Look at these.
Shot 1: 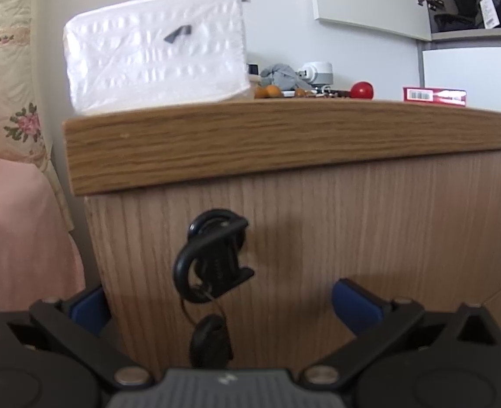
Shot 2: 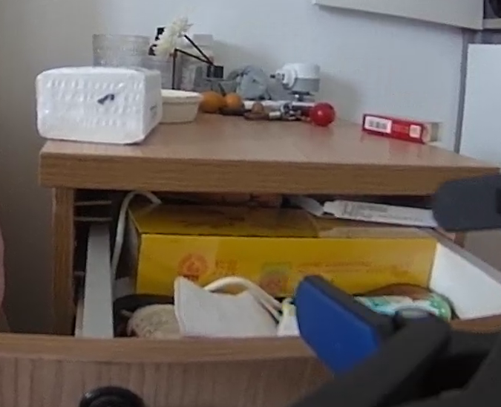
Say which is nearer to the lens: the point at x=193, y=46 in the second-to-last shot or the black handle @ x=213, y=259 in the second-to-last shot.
black handle @ x=213, y=259 in the second-to-last shot
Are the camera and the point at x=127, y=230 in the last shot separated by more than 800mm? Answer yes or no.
No.
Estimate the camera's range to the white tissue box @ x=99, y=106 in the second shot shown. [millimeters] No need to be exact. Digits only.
404
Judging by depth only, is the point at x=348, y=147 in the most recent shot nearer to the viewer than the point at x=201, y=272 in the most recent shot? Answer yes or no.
No.
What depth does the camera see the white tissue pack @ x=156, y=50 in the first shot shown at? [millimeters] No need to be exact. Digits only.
130
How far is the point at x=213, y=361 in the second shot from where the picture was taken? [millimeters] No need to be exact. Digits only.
186
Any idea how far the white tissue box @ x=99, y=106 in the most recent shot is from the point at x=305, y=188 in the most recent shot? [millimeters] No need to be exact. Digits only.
170
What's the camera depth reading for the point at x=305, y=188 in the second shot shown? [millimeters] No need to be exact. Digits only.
414
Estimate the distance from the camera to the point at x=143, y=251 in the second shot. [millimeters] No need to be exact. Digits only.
383
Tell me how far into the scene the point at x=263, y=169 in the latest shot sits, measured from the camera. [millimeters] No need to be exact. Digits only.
401
